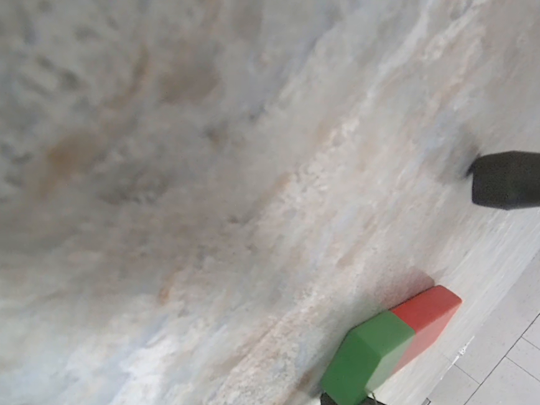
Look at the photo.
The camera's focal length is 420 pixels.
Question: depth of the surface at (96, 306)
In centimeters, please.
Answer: Approx. 5.9 centimeters

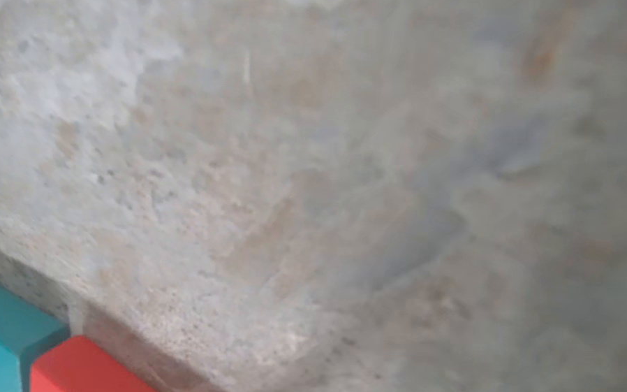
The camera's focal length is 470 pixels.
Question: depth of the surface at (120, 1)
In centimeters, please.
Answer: Approx. 8.0 centimeters

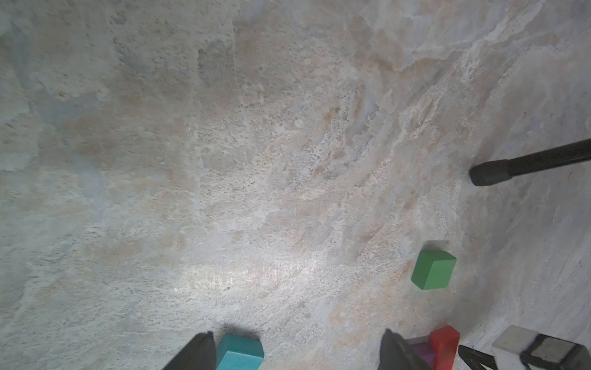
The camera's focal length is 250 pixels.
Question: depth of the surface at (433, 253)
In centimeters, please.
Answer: Approx. 21.8 centimeters

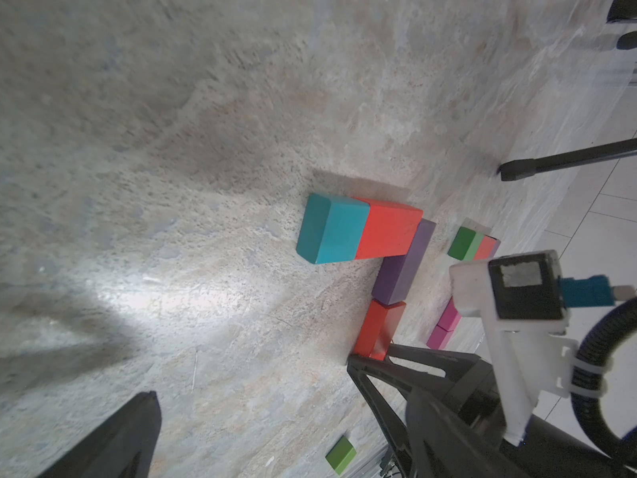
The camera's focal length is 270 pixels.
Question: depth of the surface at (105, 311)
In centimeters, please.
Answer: Approx. 8.0 centimeters

